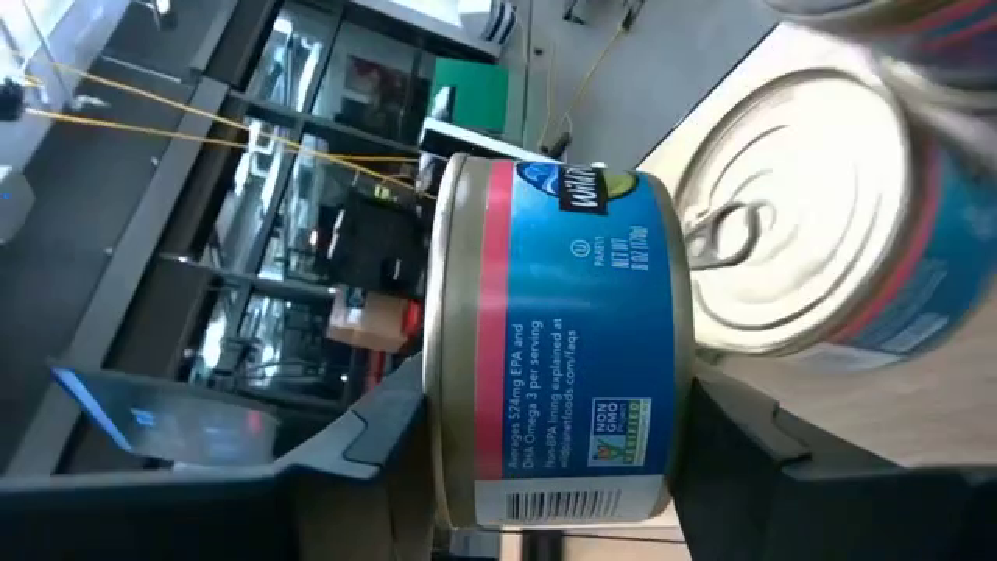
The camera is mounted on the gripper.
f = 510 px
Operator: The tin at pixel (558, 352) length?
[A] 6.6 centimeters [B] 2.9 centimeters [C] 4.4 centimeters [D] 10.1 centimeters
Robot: [A] 6.6 centimeters
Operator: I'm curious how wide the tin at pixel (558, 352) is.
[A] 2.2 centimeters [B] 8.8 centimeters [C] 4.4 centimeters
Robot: [C] 4.4 centimeters
